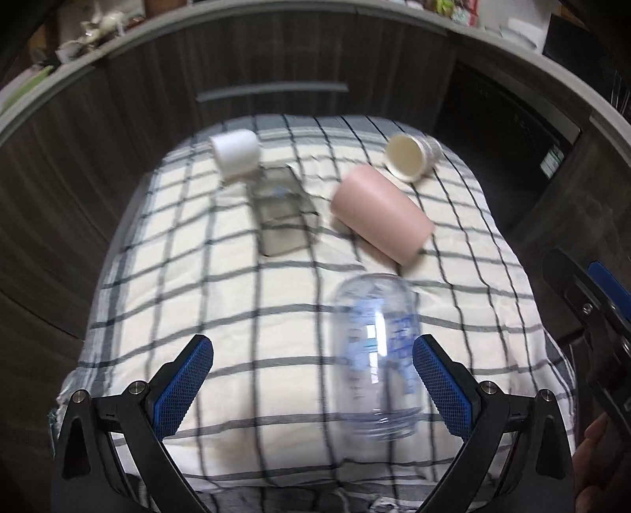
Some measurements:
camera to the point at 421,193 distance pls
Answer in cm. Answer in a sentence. From the lens, the point at 421,193 is about 33.3 cm away.
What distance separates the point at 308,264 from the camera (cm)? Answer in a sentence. The z-distance from the camera to the point at 308,264 is 26.3 cm.
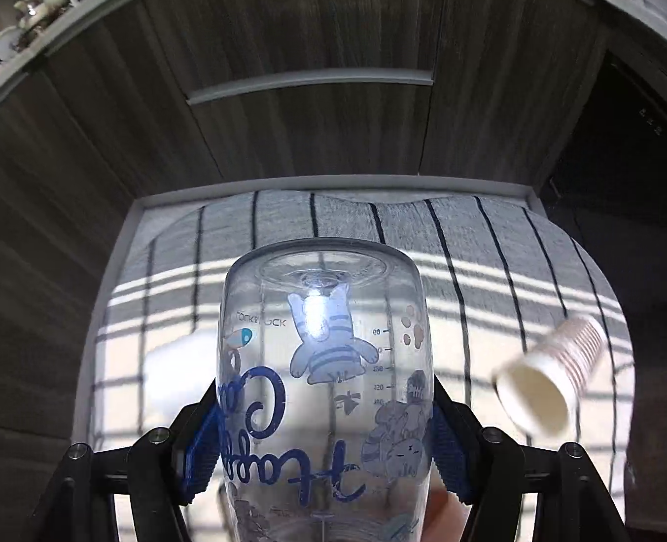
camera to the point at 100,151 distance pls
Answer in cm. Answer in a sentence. From the lens, the point at 100,151 is about 71.2 cm away.
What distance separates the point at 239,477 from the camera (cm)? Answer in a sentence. The z-distance from the camera to the point at 239,477 is 6.6 cm.
